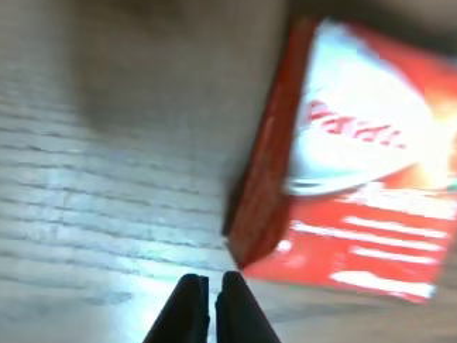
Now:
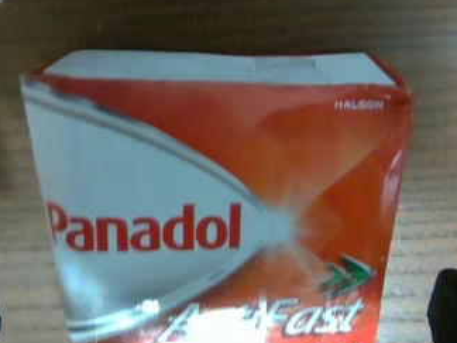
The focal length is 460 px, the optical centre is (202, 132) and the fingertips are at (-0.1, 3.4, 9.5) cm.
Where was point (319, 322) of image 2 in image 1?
[437, 209]
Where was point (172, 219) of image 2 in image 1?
[382, 126]
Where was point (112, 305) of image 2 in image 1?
[329, 172]
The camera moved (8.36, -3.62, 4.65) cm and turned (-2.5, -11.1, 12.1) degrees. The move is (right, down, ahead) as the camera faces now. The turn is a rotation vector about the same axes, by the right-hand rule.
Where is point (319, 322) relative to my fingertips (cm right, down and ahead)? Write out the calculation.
In image 1: (437, 209)
Lens distortion: small
Without the rotation = (437, 209) rotated by (2.5, 11.1, -12.1) degrees = (572, 130)
Parallax in x = 572 - 319 = 253 px
Pixels from centre = 572 - 202 = 370 px
Depth = (focal length × move right - pixels from centre × move ahead) / parallax = (460 × 8.36 - 370 × 4.65) / 253 = (3845.6 - 1720.5) / 253 = 2125.1 / 253 = 8.4 cm
Right of the camera = (x - centre x) × depth / focal length = (319 - 202) × 8.4 / 460 = 2.1 cm
Down from the camera = (y - centre y) × depth / focal length = (322 - 132) × 8.4 / 460 = 3.5 cm
Offset = (right, down, depth) - fingertips = (2.1, 3.5, 8.4) - (-0.1, 3.4, 9.5) = (2.2, 0.1, -1.1) cm
Is that point where the fingertips would close? maybe
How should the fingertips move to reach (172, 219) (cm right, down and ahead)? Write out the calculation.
In image 1: (382, 126)
Lens distortion: small
Without the rotation = (382, 126) rotated by (2.5, 11.1, -12.1) degrees = (487, 53)
Parallax in x = 487 - 172 = 315 px
Pixels from centre = 487 - 202 = 285 px
Depth = (focal length × move right - pixels from centre × move ahead) / parallax = (460 × 8.36 - 285 × 4.65) / 315 = (3845.6 - 1325.25) / 315 = 2520.35 / 315 = 8.0 cm
Right of the camera = (x - centre x) × depth / focal length = (172 - 202) × 8.0 / 460 = -0.5 cm
Down from the camera = (y - centre y) × depth / focal length = (219 - 132) × 8.0 / 460 = 1.5 cm
Offset = (right, down, depth) - fingertips = (-0.5, 1.5, 8.0) - (-0.1, 3.4, 9.5) = (-0.4, -1.9, -1.5) cm
Is that point where the fingertips would close? no
